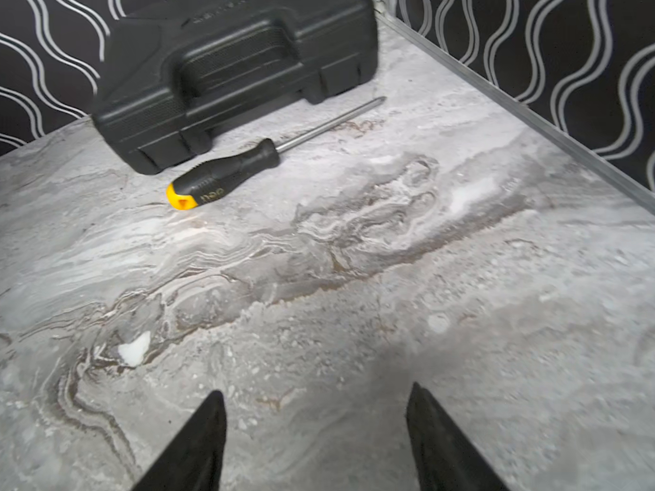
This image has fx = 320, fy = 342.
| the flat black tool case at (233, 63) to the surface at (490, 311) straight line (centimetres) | 25.7 |
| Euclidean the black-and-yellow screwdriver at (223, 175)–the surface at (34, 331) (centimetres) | 16.3 |
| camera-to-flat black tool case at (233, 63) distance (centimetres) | 26.1 |
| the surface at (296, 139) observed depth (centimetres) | 25.3 |
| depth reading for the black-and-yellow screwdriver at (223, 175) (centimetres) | 23.6 |
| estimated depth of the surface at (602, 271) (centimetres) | 16.3 |
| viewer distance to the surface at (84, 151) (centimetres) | 33.0 |
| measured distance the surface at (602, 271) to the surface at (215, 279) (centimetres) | 21.9 |
